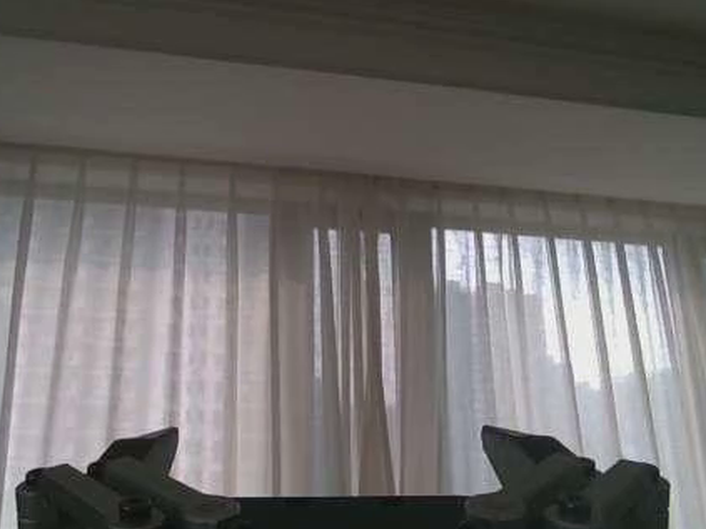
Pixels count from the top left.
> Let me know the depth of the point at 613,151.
245.5 cm or so.
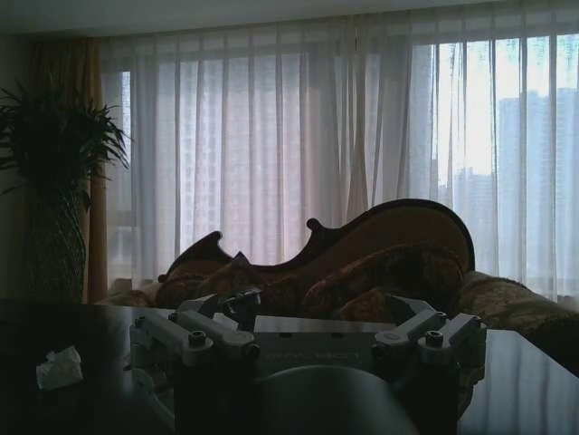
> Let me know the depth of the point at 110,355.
49.5 cm or so.
